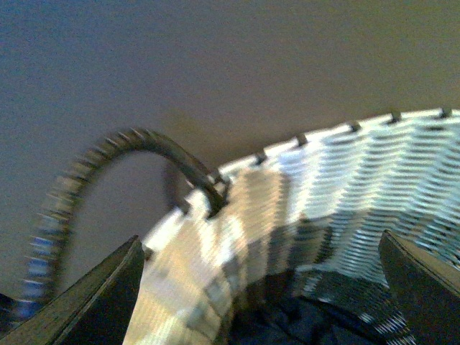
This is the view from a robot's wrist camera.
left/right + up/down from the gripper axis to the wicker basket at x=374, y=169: Right 11.9cm and down 5.2cm
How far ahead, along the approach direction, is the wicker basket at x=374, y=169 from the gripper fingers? Roughly 14.6cm
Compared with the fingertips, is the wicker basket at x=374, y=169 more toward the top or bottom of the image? Top
